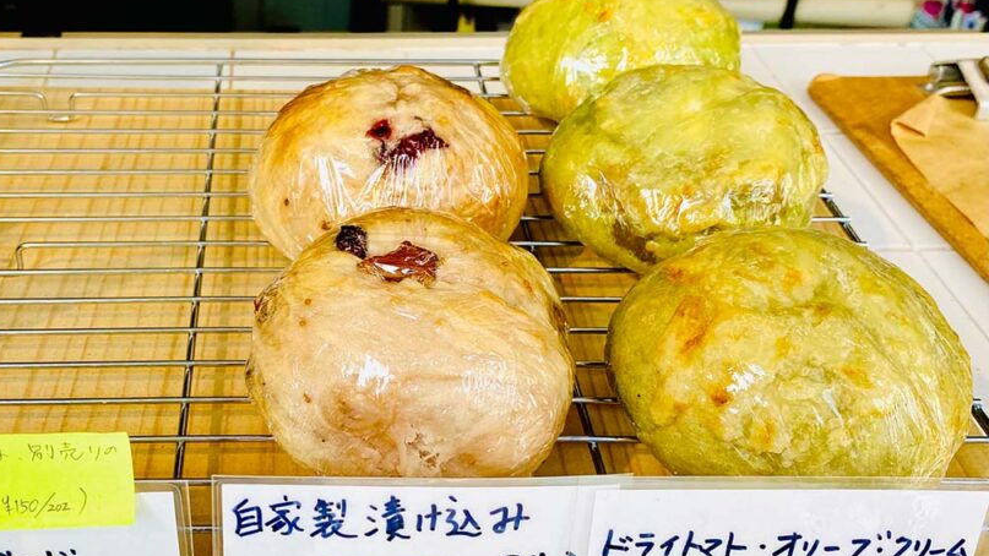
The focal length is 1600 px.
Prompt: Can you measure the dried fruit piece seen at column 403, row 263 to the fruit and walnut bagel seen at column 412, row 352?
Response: That's roughly 3.3 centimeters.

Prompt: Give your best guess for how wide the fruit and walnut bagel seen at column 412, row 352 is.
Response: Best guess: 8.4 centimeters.

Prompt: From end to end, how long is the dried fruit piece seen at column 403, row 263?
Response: My estimate is 2.2 centimeters.

